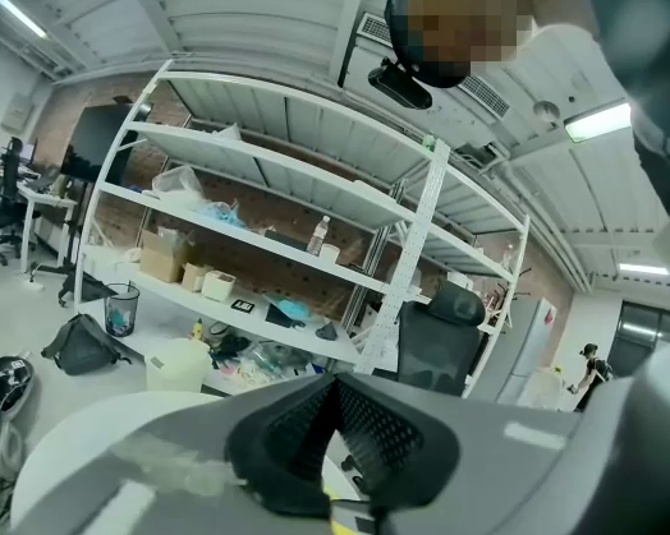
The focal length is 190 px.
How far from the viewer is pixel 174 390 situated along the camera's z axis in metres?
0.556

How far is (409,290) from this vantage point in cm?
104.6

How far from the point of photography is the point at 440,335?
2.429ft

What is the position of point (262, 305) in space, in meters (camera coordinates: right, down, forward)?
(-0.451, 0.240, 1.142)

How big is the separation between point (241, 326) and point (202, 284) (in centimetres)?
34.0

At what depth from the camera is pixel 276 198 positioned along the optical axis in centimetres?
140.5

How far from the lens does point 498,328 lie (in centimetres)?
111.6

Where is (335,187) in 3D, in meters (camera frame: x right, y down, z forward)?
(0.005, -0.422, 0.967)

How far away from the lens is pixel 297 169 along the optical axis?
83.7 centimetres

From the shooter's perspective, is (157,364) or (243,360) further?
(243,360)

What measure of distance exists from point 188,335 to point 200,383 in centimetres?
47.4

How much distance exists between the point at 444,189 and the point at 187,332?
2017 millimetres

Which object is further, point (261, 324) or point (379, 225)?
point (379, 225)

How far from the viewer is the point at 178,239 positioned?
812 mm

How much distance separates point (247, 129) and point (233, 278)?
1195mm

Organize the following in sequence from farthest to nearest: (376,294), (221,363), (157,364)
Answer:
(376,294) > (221,363) > (157,364)

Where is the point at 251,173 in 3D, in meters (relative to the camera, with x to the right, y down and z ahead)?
(-0.545, -0.627, 1.134)

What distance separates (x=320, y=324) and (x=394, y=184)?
1217 mm

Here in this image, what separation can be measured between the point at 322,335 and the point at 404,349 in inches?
18.70

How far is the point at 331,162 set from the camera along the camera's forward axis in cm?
140.7

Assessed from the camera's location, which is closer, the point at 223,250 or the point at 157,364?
the point at 157,364

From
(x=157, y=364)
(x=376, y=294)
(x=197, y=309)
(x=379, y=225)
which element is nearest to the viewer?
(x=157, y=364)

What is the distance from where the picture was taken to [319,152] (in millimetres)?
1371
